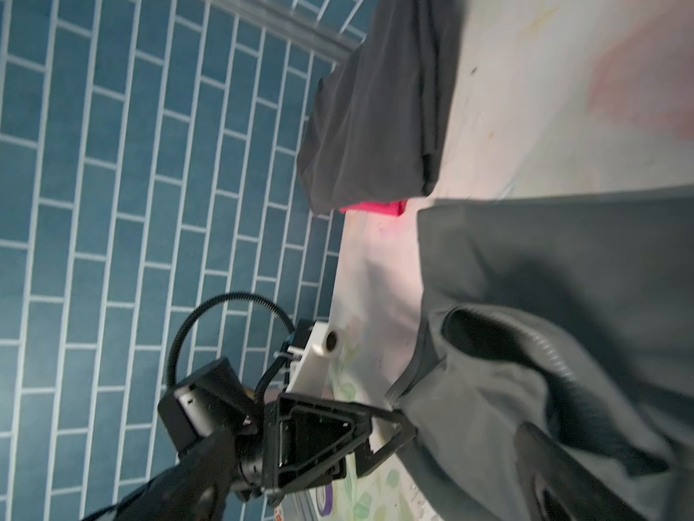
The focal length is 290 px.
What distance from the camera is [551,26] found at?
0.199m

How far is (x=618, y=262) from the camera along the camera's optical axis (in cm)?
14.3

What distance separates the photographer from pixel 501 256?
0.210 m

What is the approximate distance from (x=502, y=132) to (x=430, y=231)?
9.7 centimetres

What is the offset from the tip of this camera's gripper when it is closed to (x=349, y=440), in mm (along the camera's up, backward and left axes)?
(-74, -126, 4)

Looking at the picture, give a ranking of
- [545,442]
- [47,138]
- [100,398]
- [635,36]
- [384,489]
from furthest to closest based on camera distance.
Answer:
[100,398], [47,138], [384,489], [635,36], [545,442]

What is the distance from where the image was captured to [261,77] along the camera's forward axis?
0.510m

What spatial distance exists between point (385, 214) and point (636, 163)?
242 millimetres

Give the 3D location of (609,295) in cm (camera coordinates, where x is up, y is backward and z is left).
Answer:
(-1.7, -14.4, -13.9)

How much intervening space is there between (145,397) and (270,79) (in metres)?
0.532

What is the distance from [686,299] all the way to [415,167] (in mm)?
214

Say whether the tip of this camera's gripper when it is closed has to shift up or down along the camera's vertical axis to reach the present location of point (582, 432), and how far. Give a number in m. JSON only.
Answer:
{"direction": "down", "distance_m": 0.026}

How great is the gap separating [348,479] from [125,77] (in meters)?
0.607

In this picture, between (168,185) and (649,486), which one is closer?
(649,486)

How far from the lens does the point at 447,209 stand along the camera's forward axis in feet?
0.878

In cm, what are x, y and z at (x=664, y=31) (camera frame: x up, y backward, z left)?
(11.0, -14.1, -16.1)

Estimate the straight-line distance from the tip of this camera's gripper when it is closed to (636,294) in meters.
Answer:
0.148

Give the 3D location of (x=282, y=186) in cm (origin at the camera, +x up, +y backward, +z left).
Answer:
(12.3, -54.0, 11.2)

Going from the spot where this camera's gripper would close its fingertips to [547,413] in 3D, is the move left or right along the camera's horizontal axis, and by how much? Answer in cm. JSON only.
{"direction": "right", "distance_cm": 10.0}

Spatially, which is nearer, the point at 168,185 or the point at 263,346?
the point at 168,185

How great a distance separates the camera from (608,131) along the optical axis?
0.515 ft

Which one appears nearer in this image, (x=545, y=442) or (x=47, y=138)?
(x=545, y=442)

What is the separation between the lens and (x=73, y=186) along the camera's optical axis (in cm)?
44.1

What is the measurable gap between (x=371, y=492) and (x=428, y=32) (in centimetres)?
45.8

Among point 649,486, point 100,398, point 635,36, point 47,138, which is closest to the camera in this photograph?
point 649,486

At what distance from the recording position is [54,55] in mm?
423

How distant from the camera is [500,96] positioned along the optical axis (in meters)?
0.232
